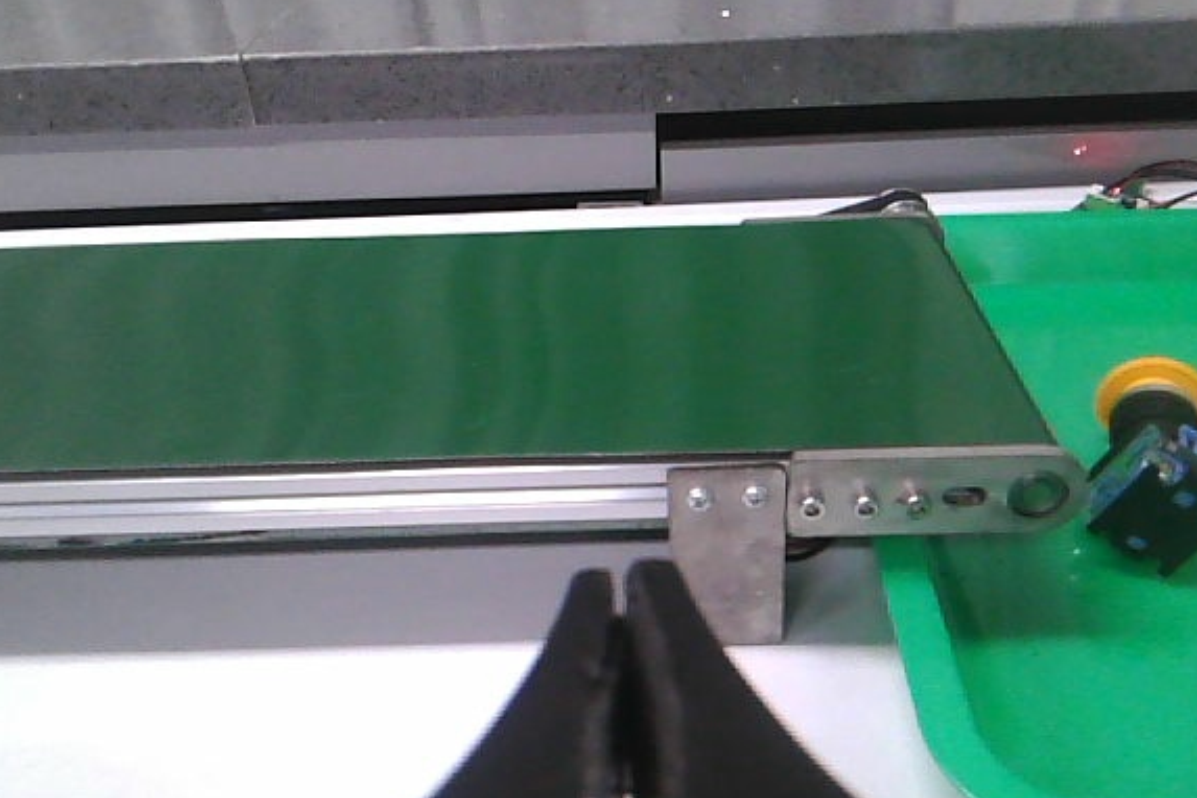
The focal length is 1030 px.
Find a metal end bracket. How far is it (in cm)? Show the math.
Pixel: (738, 546)
Edge pixels: (673, 554), (784, 554)
Apparent size = 784 − 673 = 111 px
Actual size ≈ 3.2 cm
Distance = focal length × actual size ÷ apparent size = 1030 × 3.2 ÷ 111 = 29.7 cm
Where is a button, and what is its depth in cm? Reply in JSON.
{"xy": [1149, 458], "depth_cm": 32.0}
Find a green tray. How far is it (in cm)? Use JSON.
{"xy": [1062, 725], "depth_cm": 28.8}
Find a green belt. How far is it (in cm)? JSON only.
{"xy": [458, 368], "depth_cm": 33.3}
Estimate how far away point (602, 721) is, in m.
0.081
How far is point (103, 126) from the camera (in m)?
0.562
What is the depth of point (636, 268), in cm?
38.6
